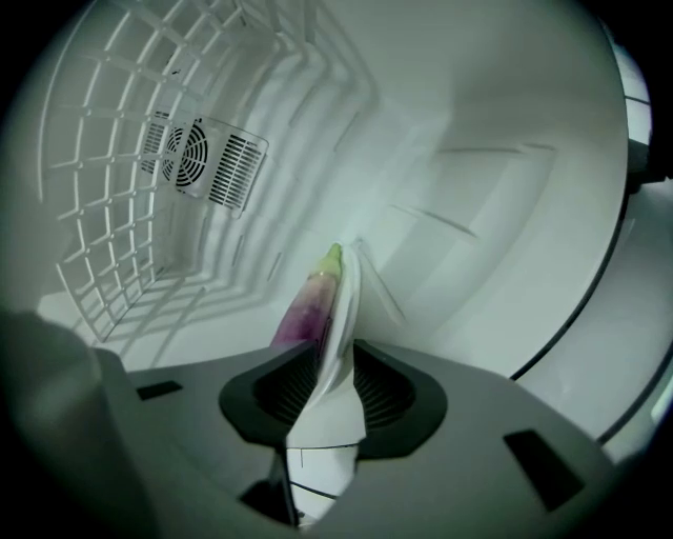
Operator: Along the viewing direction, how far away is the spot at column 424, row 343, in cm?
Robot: Depth: 7.8 centimetres.
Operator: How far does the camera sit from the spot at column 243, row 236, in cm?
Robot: 20.1 centimetres.
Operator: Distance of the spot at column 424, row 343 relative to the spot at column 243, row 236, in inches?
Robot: ~9.2 inches
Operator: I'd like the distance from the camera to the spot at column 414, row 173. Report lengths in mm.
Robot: Somewhere near 145 millimetres.
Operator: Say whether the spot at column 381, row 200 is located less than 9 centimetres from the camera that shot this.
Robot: no
